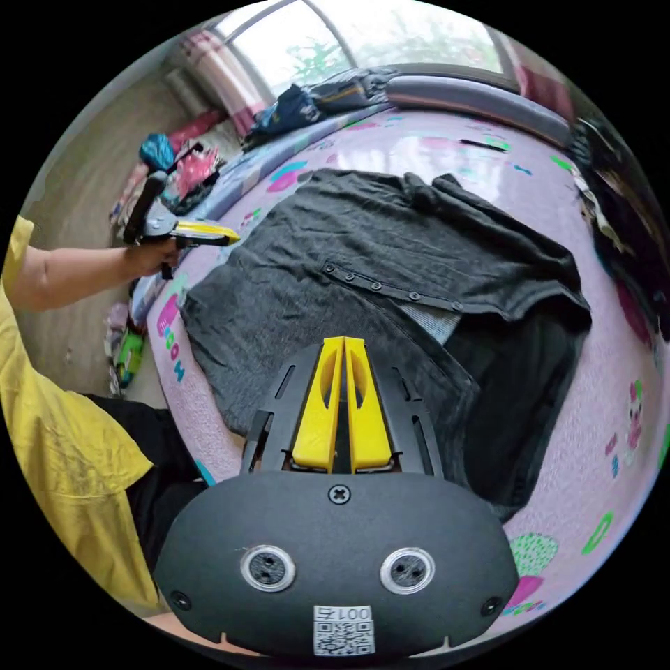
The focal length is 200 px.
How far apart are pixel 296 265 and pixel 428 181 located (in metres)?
0.295

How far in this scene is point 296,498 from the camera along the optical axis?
0.042 metres

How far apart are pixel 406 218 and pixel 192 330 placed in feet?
1.385

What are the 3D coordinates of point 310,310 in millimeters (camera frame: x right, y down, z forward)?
(-34, -39, 240)

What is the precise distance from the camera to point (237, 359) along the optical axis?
24.9 cm

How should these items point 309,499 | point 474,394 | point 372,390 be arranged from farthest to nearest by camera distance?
point 474,394
point 372,390
point 309,499

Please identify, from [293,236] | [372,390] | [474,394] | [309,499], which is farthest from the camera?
[293,236]

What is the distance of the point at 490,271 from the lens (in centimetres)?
18.8

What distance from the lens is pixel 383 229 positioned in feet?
0.850

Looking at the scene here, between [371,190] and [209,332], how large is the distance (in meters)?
0.394

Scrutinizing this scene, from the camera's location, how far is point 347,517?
0.038 m

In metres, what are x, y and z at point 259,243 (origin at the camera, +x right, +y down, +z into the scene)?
(-0.156, -0.198, 0.347)

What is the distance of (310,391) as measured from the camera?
0.270 ft

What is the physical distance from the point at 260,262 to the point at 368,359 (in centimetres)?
30.6

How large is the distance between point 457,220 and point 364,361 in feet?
0.893

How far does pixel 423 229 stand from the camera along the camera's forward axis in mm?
238

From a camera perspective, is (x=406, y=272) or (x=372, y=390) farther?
(x=406, y=272)

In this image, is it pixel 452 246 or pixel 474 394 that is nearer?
pixel 474 394

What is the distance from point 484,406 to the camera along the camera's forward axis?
150 millimetres

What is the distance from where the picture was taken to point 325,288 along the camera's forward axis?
0.808ft

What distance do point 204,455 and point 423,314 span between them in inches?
14.48

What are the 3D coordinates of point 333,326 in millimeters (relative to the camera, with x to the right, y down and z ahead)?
(-5, -17, 221)

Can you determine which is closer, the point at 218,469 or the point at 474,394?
the point at 474,394
